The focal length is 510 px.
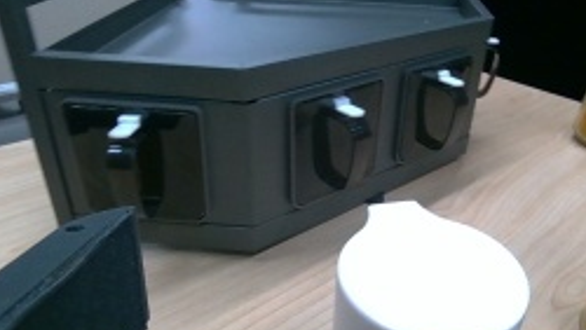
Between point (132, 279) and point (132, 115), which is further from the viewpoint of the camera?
point (132, 115)

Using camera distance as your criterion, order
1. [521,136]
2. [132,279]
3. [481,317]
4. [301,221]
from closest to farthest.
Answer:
1. [132,279]
2. [481,317]
3. [301,221]
4. [521,136]

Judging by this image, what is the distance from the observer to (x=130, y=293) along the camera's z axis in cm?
9.2

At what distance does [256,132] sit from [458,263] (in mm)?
203

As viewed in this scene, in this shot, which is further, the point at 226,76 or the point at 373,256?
the point at 226,76

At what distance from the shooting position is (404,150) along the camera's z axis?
1.525 feet

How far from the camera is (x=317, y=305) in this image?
36.2cm

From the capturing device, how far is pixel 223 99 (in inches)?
13.45

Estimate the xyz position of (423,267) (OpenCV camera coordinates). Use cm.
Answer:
(4.7, 3.7, 17.8)

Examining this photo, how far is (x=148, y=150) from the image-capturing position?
0.361 metres

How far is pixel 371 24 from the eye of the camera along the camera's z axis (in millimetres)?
494

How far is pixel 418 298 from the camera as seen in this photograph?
16.4 centimetres

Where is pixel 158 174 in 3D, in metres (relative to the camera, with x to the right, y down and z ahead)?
(-0.095, 0.007, 0.370)

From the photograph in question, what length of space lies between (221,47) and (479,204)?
273 millimetres

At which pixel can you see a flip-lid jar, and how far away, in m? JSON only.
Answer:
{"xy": [430, 321], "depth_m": 0.155}

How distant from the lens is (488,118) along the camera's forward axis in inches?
25.13

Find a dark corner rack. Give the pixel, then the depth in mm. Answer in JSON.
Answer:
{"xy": [249, 87], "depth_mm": 338}

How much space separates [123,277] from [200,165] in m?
0.278

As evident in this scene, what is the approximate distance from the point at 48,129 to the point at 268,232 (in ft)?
0.565
